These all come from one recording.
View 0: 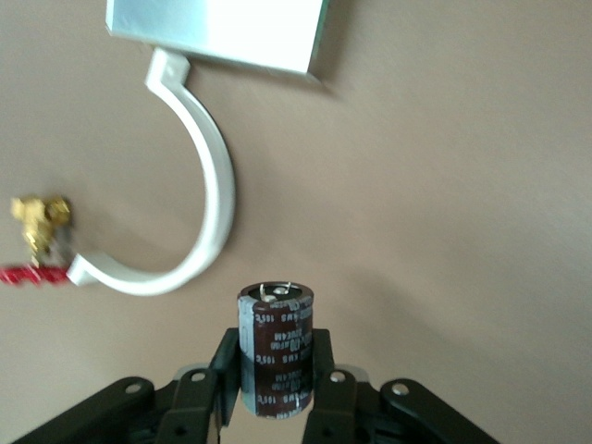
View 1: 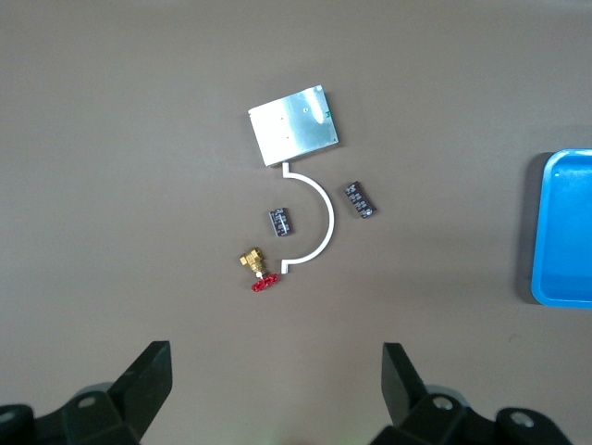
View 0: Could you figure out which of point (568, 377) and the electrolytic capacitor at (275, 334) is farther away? point (568, 377)
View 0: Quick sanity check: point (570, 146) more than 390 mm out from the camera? No
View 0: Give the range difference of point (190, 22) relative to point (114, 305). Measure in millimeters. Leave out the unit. -114
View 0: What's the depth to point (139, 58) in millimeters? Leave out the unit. 253
